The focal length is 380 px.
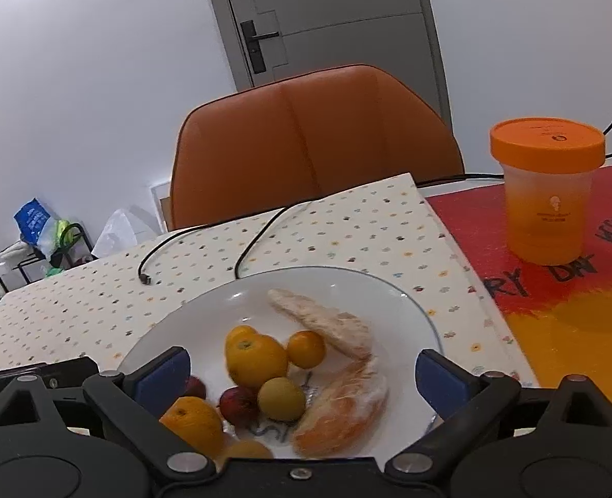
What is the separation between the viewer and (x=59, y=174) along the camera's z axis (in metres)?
1.605

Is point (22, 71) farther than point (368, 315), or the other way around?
point (22, 71)

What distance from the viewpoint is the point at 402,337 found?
21.2 cm

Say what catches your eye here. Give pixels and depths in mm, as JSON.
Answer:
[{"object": "pale yellow-green round fruit", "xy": [281, 399], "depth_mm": 198}, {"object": "orange-lidded translucent tub", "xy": [546, 188], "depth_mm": 240}, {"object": "large yellow-orange citrus fruit", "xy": [255, 358], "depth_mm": 217}, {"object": "round white ceramic plate", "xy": [398, 304], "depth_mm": 227}, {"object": "dark red plum-like fruit", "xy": [236, 404], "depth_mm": 202}, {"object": "small orange mandarin", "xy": [307, 349], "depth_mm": 229}]

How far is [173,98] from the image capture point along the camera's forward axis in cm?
148.9

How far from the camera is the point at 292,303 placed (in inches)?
9.80

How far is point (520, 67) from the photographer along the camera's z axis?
34.42 inches

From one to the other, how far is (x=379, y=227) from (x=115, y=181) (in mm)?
1617

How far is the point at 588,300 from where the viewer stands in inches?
8.92

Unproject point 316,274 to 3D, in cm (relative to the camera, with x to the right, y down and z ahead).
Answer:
(0.8, 1.8, 27.4)

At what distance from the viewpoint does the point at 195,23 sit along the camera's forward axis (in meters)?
1.344

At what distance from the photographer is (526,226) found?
271 mm

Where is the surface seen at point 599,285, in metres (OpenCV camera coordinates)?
(0.229, 0.026, 0.234)

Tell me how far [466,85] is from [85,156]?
1699 mm

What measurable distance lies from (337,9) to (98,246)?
56.78 inches

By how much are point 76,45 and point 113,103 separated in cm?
35.3

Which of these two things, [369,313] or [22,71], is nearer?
[369,313]

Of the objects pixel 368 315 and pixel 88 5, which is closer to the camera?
pixel 368 315
